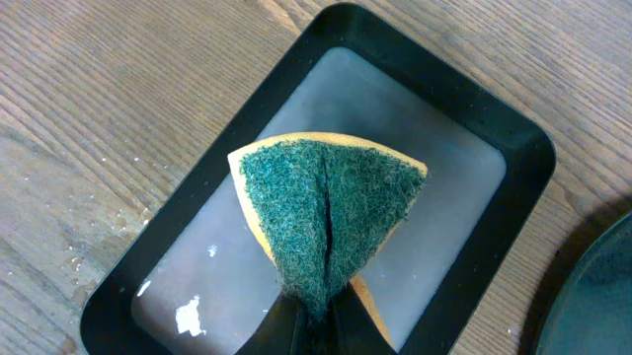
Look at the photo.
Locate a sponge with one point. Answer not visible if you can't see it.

x=321, y=213

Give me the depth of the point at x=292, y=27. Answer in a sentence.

The depth of the point at x=292, y=27 is 256 millimetres.

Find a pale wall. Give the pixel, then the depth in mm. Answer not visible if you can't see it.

not visible

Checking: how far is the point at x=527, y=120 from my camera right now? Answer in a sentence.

The distance from the camera to the point at x=527, y=120 comes out to 207 millimetres.

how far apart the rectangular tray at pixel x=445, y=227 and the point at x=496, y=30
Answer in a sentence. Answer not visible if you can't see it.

A string stretched from the rectangular tray at pixel x=445, y=227 to the point at x=496, y=30 would measure 173 millimetres.

